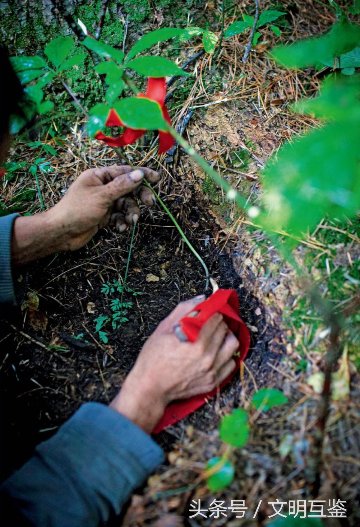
Question: Depth to the green stem at (x=126, y=269), please. Answer in inches.
Answer: 28.1

Question: in the picture how much farther away the red ribbon at (x=192, y=332) is than the surface at (x=351, y=451)
Answer in inches.
Answer: 3.0

Question: Which one is farther, camera-wise: the ginseng plant at (x=142, y=106) or the surface at (x=57, y=368)?
Answer: surface at (x=57, y=368)

Question: In this picture, how far from the camera is the surface at (x=57, y=27)? Answer in inches.
Answer: 30.1

Question: From where this photo was taken, how far away is the surface at (x=10, y=85)? Answer in inches.
Answer: 22.8

